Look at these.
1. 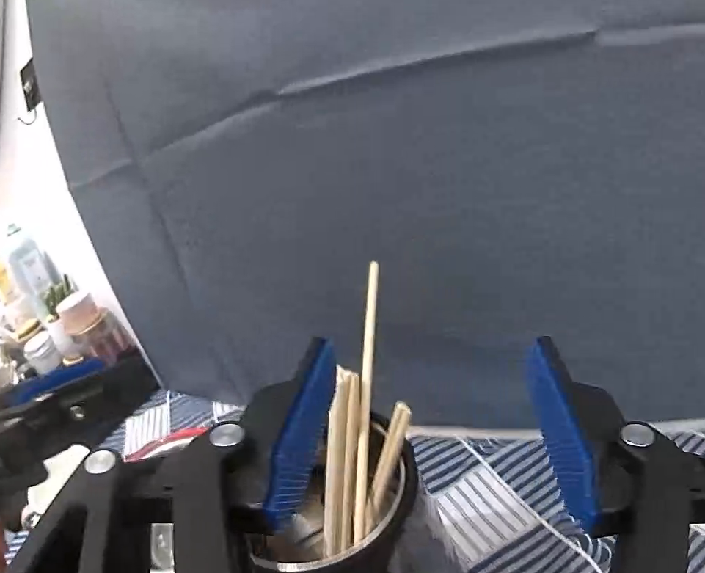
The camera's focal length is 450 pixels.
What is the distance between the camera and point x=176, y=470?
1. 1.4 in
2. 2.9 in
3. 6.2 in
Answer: 2.
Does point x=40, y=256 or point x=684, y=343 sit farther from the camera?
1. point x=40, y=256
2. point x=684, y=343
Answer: 1.
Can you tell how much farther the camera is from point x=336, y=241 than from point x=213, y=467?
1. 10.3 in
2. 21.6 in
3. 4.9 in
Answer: 1.
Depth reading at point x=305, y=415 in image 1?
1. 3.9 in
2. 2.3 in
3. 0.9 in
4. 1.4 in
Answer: 1.
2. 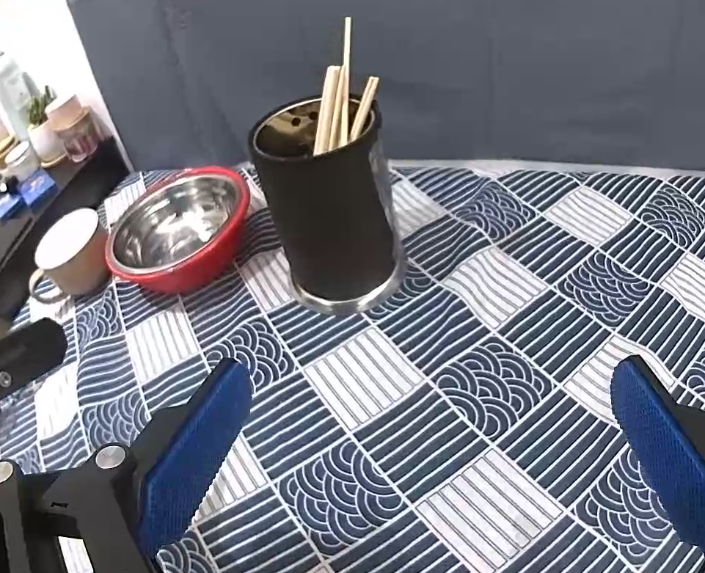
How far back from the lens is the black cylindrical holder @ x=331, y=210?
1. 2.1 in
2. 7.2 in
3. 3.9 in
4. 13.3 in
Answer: 4.
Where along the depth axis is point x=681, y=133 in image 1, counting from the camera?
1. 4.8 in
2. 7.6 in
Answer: 2.
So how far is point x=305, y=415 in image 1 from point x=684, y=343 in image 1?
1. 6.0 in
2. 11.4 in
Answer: 2.
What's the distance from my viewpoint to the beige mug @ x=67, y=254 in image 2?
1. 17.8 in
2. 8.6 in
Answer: 1.
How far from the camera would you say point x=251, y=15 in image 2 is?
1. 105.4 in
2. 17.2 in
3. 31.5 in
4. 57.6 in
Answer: 2.
